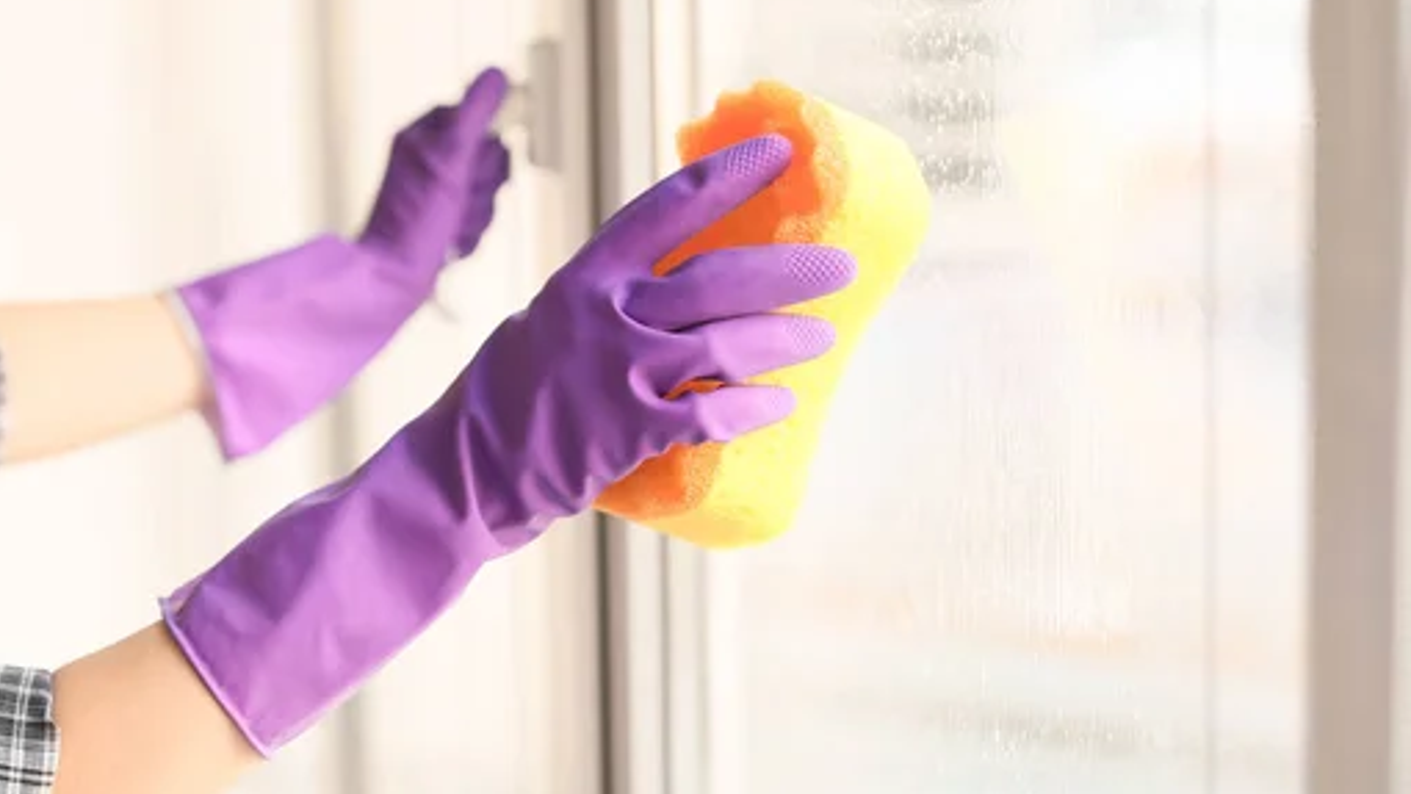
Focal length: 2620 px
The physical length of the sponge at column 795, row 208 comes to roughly 17.2 cm.
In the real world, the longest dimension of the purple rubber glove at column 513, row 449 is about 28.0 cm.
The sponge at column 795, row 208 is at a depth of 98.2 cm.
